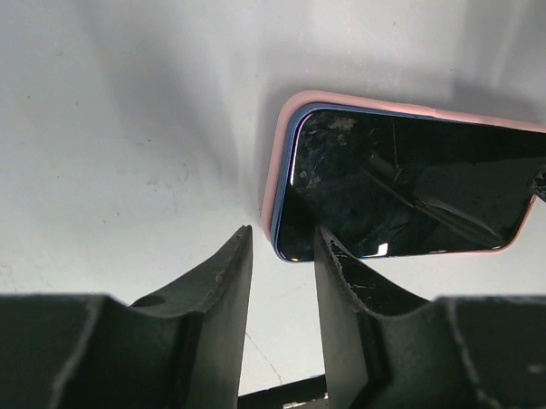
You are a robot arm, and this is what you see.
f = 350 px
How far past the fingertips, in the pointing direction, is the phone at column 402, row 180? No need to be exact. ~1 inch.
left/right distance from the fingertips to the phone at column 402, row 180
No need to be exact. Right: 2 inches.
